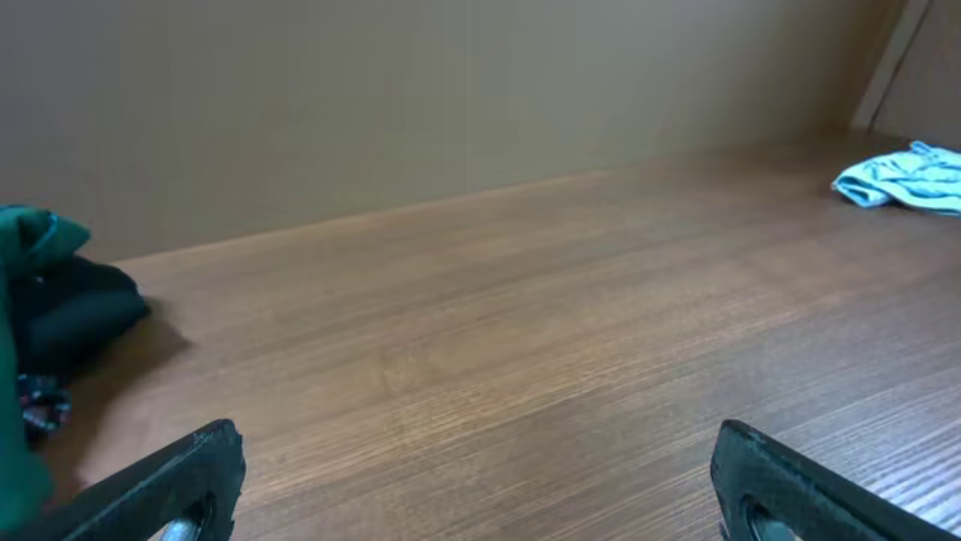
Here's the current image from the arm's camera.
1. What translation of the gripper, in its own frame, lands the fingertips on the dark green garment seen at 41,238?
Left 31.8 cm, down 5.9 cm, forward 25.2 cm
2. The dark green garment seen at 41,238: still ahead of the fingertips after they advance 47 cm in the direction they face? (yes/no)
No
